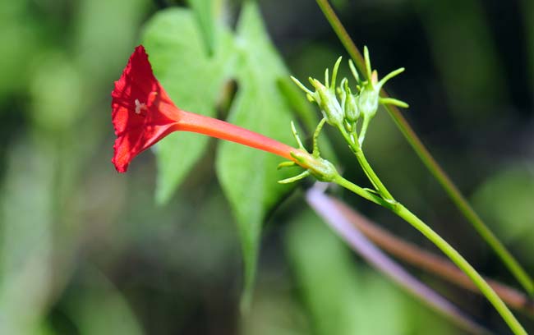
- farther from viewpoint the green leaf at pixel x=185, y=87 vs the green flower bud at pixel x=328, y=103: green leaf
- the red flower tube at pixel x=165, y=117 distance to camera (m): 0.170
- distance camera to point x=364, y=84 (m): 0.166
- d(the green flower bud at pixel x=328, y=103, the red flower tube at pixel x=165, y=117) (m): 0.025
